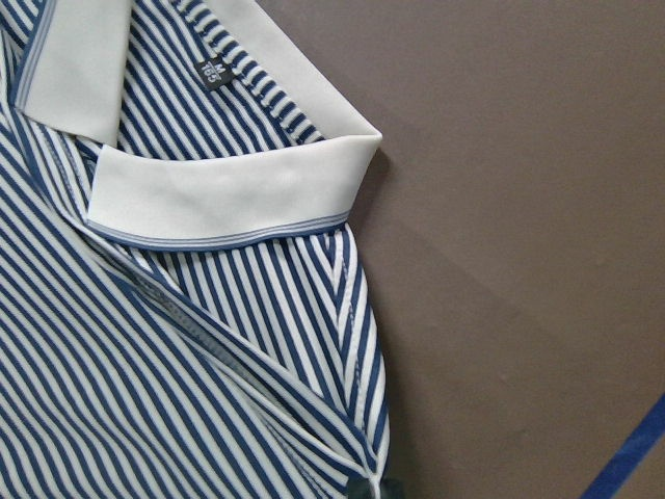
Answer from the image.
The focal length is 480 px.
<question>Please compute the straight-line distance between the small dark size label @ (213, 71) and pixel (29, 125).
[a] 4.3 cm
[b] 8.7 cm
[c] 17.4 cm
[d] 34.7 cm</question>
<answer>[b] 8.7 cm</answer>
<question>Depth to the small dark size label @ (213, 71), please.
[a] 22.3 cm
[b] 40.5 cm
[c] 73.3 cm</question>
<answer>[a] 22.3 cm</answer>
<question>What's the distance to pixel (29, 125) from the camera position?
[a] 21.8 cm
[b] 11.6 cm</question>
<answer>[a] 21.8 cm</answer>
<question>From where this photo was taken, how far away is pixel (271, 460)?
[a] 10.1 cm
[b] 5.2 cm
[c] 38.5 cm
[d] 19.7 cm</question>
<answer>[d] 19.7 cm</answer>
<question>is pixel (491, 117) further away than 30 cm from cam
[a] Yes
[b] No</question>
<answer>[b] No</answer>
